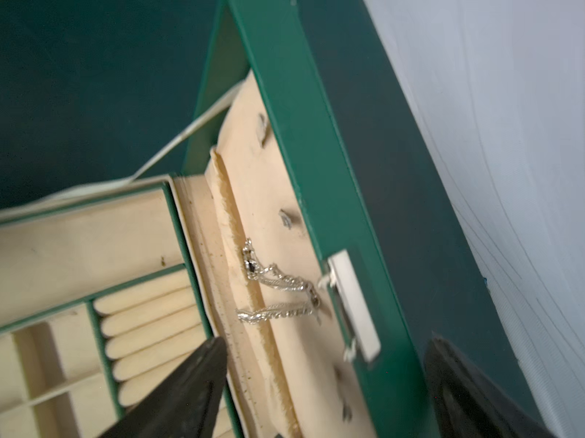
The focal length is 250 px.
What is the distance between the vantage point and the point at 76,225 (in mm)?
214

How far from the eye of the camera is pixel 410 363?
3.56 inches

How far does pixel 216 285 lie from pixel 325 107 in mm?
175

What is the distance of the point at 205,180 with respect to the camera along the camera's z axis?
0.233 meters

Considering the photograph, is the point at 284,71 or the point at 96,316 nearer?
the point at 284,71

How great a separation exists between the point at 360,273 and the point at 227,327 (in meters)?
0.165

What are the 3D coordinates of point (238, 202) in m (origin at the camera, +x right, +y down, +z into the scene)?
(-0.039, -0.011, 0.187)

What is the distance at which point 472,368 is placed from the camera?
69 millimetres

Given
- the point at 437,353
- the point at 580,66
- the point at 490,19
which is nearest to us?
the point at 437,353

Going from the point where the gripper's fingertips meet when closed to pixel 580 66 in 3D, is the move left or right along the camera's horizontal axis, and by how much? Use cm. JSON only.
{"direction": "right", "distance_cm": 25.1}

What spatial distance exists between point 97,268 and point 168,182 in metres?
0.083

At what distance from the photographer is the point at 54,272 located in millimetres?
207

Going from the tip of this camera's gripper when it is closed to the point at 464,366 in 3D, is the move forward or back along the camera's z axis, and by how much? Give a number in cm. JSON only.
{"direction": "back", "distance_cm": 2.4}

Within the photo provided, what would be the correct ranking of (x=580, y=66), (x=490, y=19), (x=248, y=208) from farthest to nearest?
(x=490, y=19)
(x=580, y=66)
(x=248, y=208)

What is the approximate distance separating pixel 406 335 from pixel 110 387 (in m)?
0.222

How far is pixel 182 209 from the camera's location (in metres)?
0.223

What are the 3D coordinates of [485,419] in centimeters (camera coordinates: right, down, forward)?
(4.7, 4.6, 5.6)

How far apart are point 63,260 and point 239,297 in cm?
13.6

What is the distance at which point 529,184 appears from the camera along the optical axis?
265 millimetres

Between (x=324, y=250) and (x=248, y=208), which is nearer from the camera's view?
(x=324, y=250)

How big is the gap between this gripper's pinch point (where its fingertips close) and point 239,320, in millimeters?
136

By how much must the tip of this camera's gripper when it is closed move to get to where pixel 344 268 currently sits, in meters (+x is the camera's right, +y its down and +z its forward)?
(0.008, -0.033, -0.009)

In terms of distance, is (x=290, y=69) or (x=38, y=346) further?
(x=38, y=346)

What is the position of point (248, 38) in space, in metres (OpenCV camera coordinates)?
(-0.015, -0.060, 0.089)

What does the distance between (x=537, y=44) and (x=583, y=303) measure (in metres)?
0.282

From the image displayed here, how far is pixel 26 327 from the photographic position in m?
0.196

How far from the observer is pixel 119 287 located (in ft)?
0.691
